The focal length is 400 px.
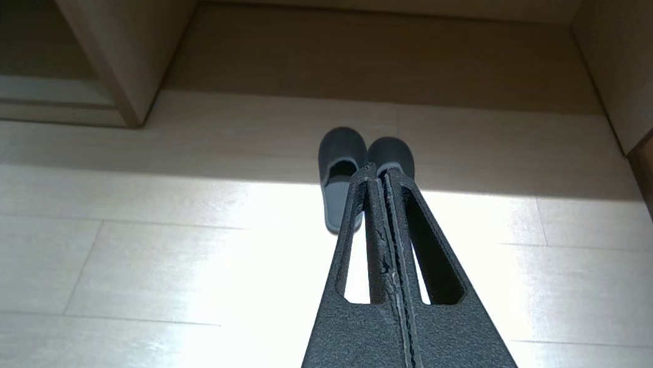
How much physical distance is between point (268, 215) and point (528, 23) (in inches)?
40.10

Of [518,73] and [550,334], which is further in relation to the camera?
[518,73]

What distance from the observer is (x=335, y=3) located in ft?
4.06

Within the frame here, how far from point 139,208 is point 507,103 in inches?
36.84

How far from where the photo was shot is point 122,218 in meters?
0.86

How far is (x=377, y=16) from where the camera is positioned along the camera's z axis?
1.24 m

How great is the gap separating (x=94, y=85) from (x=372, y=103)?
26.29 inches

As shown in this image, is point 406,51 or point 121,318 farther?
point 406,51

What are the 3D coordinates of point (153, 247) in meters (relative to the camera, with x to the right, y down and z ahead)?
(-0.349, 0.128, 0.825)

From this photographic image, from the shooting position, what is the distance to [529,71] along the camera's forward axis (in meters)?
1.11

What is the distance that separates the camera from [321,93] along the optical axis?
1064mm

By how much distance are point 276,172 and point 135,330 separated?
16.43 inches

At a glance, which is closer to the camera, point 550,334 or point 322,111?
point 550,334

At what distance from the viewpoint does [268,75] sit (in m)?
1.10

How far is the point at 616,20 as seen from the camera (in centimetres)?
99.1

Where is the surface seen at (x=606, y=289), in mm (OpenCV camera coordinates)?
(559, 210, 759)

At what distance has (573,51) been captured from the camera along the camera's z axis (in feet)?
3.80

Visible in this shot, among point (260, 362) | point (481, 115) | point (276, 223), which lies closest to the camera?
point (260, 362)

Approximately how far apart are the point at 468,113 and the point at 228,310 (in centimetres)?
74.4

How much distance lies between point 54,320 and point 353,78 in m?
0.85

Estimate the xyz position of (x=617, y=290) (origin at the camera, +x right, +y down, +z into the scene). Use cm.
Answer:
(58.2, 21.3, 75.7)

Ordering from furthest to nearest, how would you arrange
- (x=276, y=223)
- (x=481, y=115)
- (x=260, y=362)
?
(x=481, y=115) → (x=276, y=223) → (x=260, y=362)

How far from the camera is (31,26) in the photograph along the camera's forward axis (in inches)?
43.16
